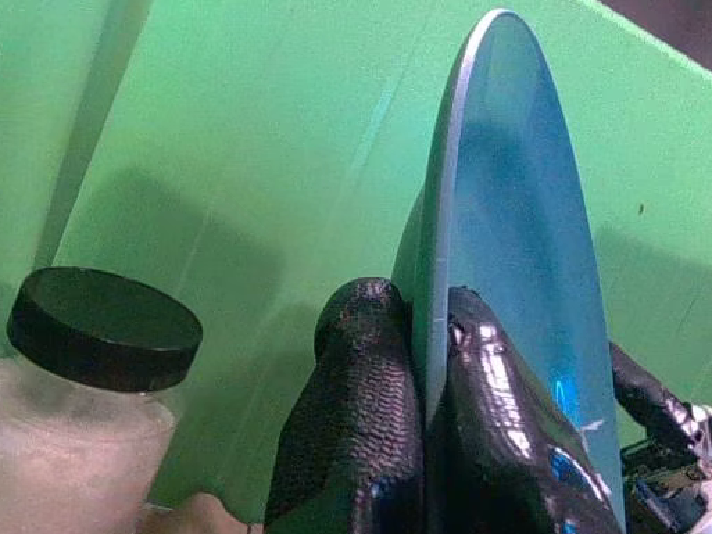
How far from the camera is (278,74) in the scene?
37.4 cm

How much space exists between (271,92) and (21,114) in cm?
15.7

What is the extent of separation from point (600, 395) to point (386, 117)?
9.38 inches

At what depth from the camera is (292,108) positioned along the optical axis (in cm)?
38.2

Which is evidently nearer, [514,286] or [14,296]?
[514,286]

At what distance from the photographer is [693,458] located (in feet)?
0.955

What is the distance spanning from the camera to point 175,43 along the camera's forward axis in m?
0.355

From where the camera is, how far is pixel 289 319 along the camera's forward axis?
1.359 ft

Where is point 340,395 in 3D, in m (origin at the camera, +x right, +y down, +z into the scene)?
(-0.002, 0.015, 0.064)

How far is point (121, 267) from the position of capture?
0.377 metres

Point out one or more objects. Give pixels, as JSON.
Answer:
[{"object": "glass jar", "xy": [60, 437]}]

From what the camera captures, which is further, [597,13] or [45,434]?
[597,13]

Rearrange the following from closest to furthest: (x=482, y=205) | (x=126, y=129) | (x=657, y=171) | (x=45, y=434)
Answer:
(x=482, y=205) → (x=45, y=434) → (x=126, y=129) → (x=657, y=171)

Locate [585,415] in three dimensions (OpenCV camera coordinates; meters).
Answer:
(0.098, 0.064, 0.241)

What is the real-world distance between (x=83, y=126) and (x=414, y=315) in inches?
13.44

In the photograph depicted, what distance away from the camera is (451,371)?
69 mm

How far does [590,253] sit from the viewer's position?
0.237 metres

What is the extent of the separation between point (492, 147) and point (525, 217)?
38 millimetres
